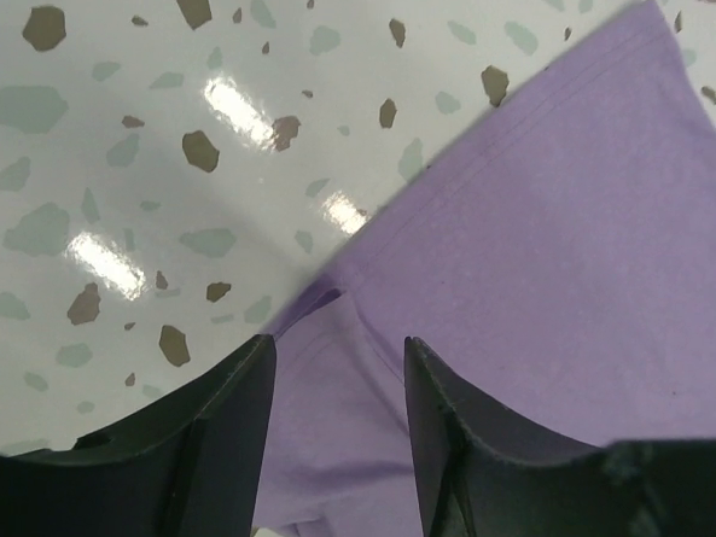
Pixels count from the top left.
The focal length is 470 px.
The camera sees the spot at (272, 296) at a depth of 0.23 m.
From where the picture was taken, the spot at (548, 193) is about 0.25 m away.
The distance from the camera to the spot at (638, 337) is 0.28 m.
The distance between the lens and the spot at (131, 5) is 0.20 m.
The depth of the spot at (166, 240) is 0.22 m.
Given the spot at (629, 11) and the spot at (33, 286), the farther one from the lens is the spot at (629, 11).
